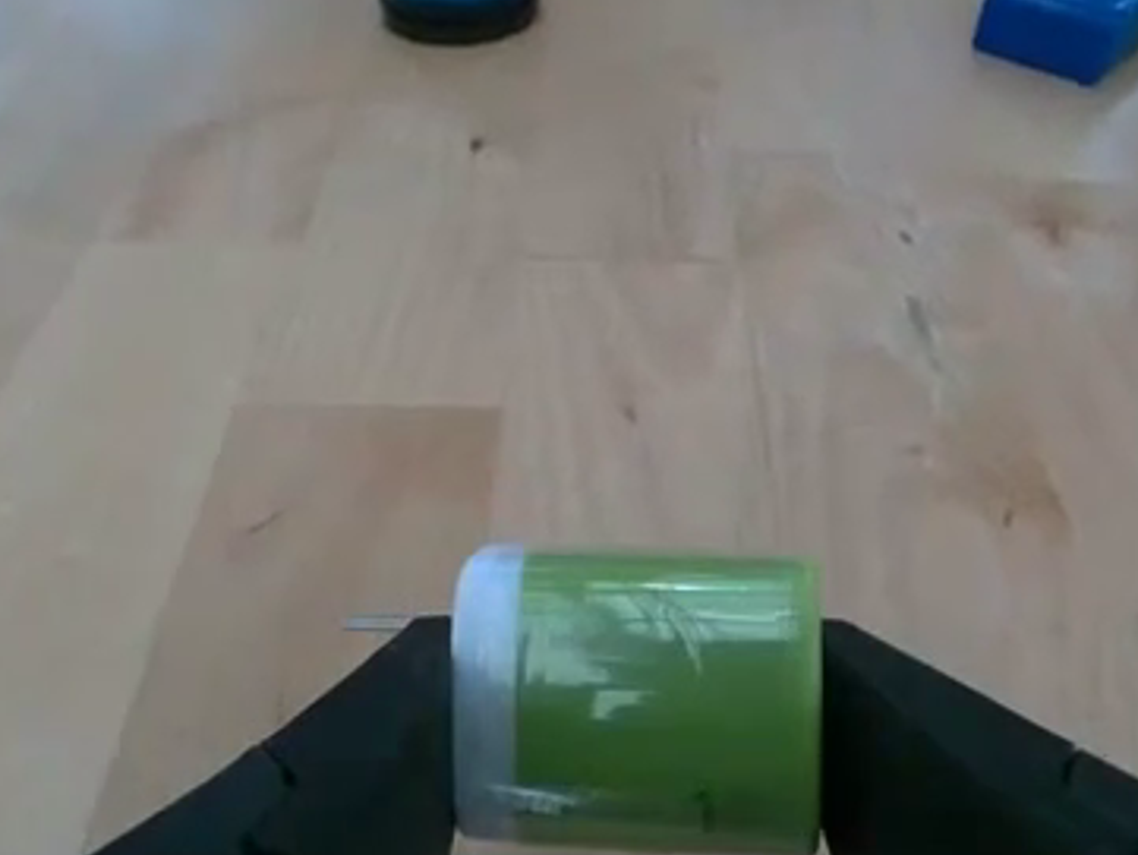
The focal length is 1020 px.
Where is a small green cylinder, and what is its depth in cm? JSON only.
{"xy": [657, 698], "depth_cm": 8.5}
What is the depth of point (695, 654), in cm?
8.6
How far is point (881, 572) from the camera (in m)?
0.156
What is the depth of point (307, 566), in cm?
15.9
